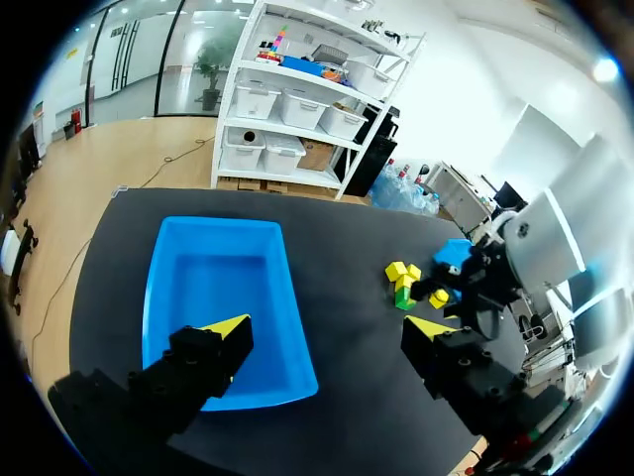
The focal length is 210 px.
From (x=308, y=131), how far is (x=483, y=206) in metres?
2.208

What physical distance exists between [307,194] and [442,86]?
205.9 centimetres

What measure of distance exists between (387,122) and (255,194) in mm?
1663

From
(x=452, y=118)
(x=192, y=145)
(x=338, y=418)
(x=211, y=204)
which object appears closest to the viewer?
(x=338, y=418)

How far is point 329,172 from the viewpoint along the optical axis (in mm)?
1883

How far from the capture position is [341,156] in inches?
73.64

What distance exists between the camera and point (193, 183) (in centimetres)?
132.5

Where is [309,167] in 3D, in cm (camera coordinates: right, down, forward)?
(-14.9, -65.8, 173.5)

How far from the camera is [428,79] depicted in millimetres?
1558

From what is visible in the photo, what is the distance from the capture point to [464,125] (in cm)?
211.5

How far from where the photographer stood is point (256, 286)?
0.950 ft

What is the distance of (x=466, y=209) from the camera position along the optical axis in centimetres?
263.5

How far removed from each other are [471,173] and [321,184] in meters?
2.902

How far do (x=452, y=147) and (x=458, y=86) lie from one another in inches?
37.43

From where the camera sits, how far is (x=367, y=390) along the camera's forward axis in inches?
9.45

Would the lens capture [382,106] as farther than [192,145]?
No

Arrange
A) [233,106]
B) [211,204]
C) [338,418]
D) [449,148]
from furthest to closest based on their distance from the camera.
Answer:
[449,148] → [233,106] → [211,204] → [338,418]

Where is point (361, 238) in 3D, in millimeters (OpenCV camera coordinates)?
(77, -9, 461)

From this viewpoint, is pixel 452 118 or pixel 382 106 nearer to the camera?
pixel 382 106

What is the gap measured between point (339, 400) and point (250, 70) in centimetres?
193.2

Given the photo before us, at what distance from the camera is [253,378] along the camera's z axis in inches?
7.97

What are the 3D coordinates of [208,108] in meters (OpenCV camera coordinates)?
(-1.506, -1.708, 1.937)
